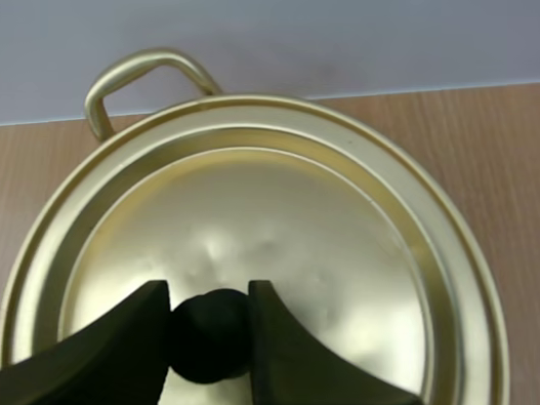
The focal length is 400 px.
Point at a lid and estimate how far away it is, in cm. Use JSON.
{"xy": [343, 233], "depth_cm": 13.8}
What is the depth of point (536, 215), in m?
0.19
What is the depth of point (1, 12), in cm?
16.4
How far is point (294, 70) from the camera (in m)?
0.21
